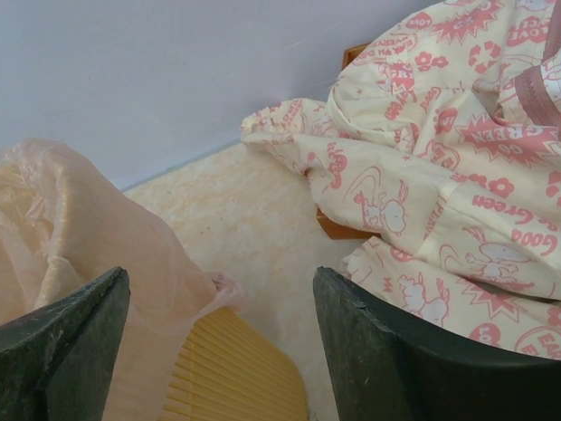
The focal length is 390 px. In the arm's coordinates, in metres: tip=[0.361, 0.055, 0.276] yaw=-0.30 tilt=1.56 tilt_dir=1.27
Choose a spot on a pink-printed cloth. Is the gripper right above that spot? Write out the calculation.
Pink-printed cloth: pixel (452, 151)
Spot straight below the gripper: (389, 415)
Gap right in the picture ≈ 0.117 m
Gap up in the picture ≈ 0.169 m
Picture right, in the arm's axes = (cos(yaw), sin(yaw)) = (cos(-0.30), sin(-0.30)) = (0.955, -0.296)
Picture up, in the arm's axes = (-sin(yaw), cos(yaw)) = (0.296, 0.955)
Move = gap right × picture right + gap up × picture up = 0.117 × (0.955, -0.296) + 0.169 × (0.296, 0.955) = (0.162, 0.127) m
New position = tip + move = (0.361, 0.055) + (0.162, 0.127) = (0.523, 0.182) m
Distance to move = √(0.162² + 0.127²) = 0.206 m
Lined up (within 0.02 m)? 0.206 ≥ 0.02, so no
